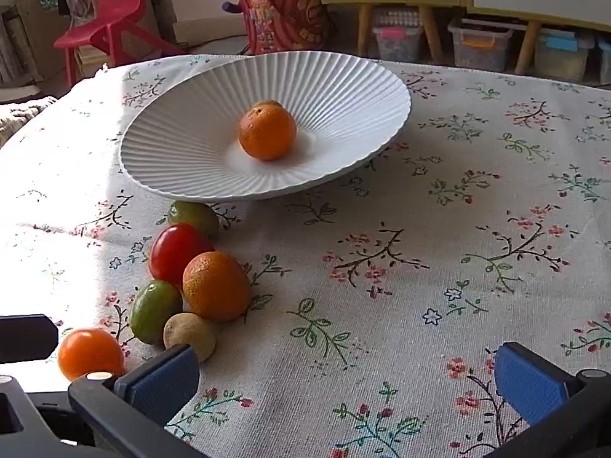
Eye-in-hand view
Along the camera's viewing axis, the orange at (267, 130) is 12 inches out.
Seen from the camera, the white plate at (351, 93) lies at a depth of 14 inches.
